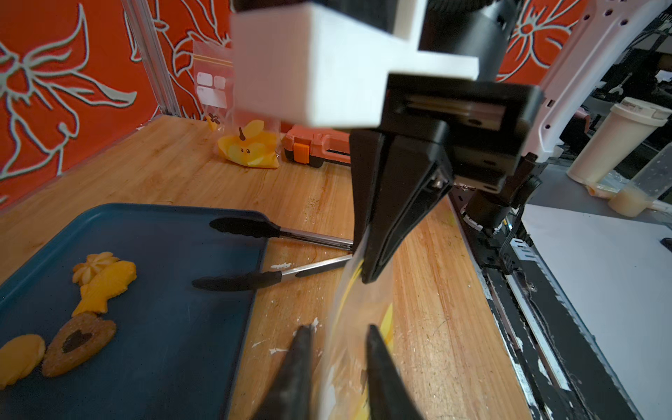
The gripper's remaining advance to be level with the dark blue tray at (164, 369) is 7.3 centimetres.
The dark blue tray at (164, 369) lies to the gripper's left.
Aiming the end effector at the dark blue tray at (164, 369) requires, in the camera image, a move down.
